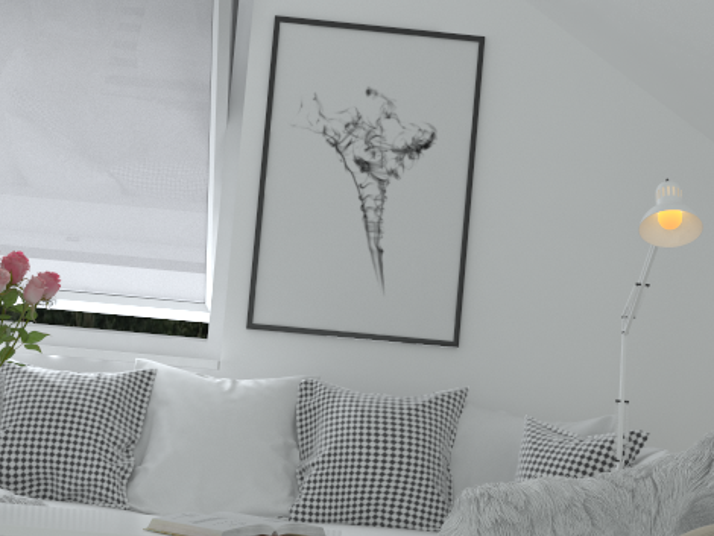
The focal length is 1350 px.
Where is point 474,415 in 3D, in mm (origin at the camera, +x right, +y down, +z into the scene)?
(365, 456, 4143)

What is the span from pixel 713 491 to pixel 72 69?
285cm

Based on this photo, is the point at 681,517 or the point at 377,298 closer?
the point at 681,517

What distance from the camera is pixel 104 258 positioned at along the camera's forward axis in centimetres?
506

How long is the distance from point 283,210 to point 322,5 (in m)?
0.72

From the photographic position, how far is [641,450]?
3827mm

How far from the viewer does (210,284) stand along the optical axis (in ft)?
16.6

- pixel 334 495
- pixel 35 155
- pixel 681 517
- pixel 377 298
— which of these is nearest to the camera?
pixel 681 517

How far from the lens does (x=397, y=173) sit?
4.62 meters

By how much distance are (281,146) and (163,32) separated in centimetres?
56

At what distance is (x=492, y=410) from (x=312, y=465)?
0.63 metres

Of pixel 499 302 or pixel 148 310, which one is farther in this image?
pixel 148 310

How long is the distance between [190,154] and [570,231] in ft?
4.51

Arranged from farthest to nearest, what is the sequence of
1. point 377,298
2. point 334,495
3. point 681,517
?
point 377,298 → point 334,495 → point 681,517

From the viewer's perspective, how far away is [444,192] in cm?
462

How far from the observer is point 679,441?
4541mm

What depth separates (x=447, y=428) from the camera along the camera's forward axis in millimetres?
4086

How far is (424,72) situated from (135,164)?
1091mm

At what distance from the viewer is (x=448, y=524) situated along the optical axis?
9.18 ft

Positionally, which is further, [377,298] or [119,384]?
[377,298]

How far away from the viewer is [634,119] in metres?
4.65

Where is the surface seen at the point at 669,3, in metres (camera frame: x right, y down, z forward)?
(0.90, -0.76, 3.90)

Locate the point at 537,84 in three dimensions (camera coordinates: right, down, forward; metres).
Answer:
(0.62, -0.63, 4.66)
